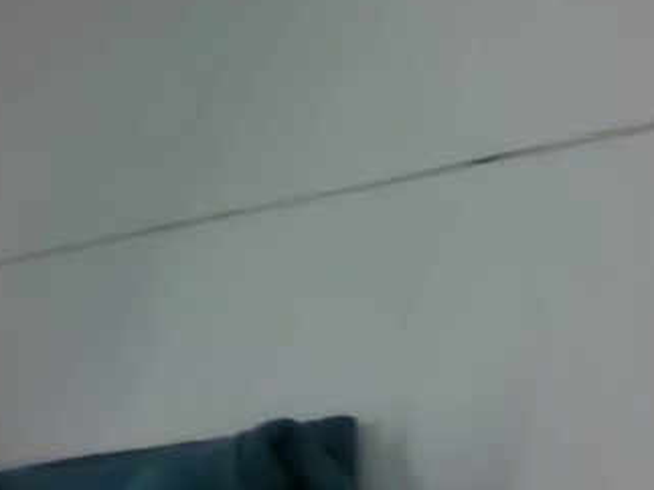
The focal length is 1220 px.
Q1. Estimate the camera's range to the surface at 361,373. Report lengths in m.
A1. 0.388 meters

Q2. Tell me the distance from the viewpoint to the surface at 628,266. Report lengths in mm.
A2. 362 millimeters

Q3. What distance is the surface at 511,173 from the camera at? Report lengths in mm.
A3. 410 millimeters

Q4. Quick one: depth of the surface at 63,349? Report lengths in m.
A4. 0.479 meters

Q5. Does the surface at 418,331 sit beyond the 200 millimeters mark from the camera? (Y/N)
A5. Y

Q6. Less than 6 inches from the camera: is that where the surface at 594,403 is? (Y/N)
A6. N

